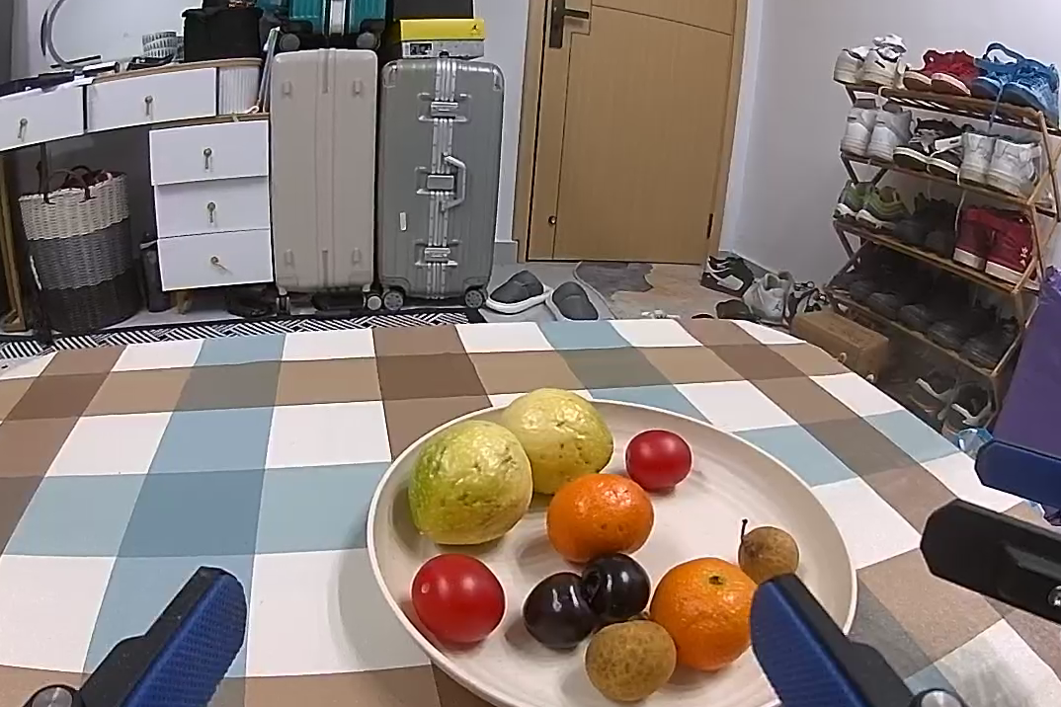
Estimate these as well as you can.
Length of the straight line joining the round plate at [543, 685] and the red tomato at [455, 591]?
1.8 in or so.

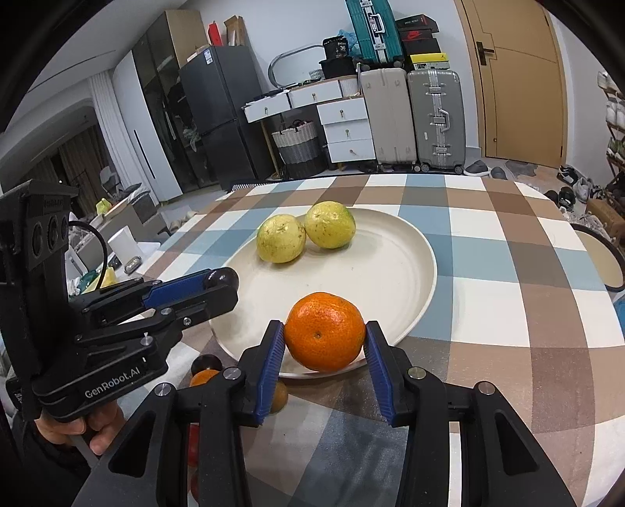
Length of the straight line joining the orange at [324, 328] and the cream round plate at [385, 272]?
4.5 in or so.

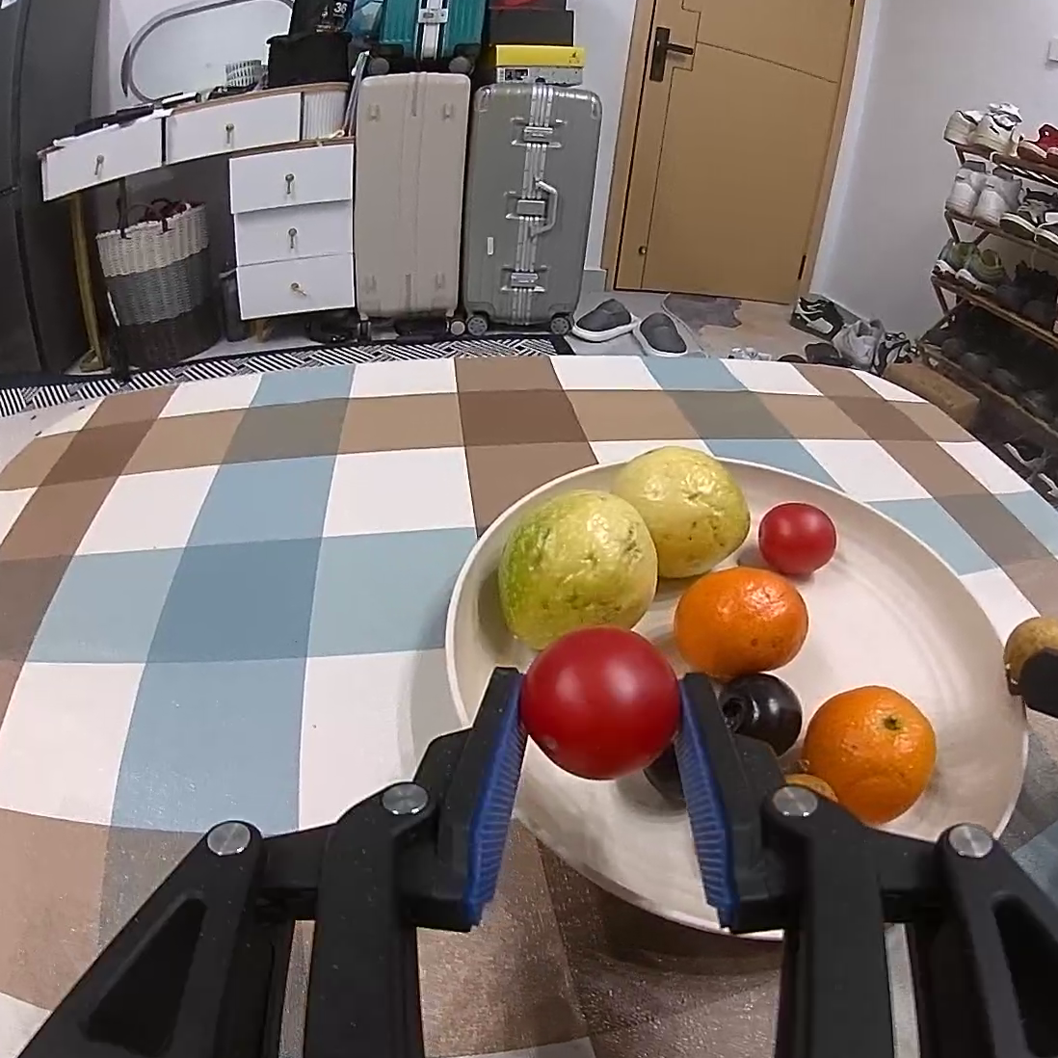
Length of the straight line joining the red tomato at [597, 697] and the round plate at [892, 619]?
6.6 in or so.

